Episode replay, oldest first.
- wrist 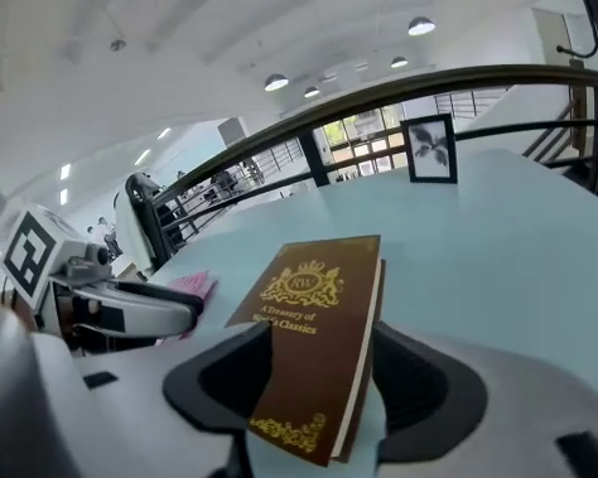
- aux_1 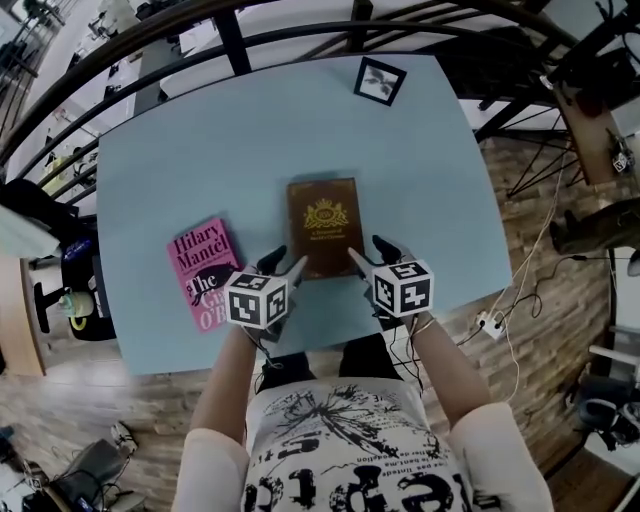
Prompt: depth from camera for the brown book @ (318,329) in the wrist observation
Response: 0.15 m

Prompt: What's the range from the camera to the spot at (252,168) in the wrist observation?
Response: 5.31 m

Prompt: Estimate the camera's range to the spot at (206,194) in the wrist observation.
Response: 4.90 m

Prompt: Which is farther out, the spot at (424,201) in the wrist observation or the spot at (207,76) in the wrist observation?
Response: The spot at (207,76) in the wrist observation

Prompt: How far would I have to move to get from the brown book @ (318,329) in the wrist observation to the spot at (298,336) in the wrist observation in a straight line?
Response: 0.02 m

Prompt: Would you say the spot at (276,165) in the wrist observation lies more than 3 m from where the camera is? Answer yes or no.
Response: Yes

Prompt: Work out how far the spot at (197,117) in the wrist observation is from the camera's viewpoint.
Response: 3.43 m

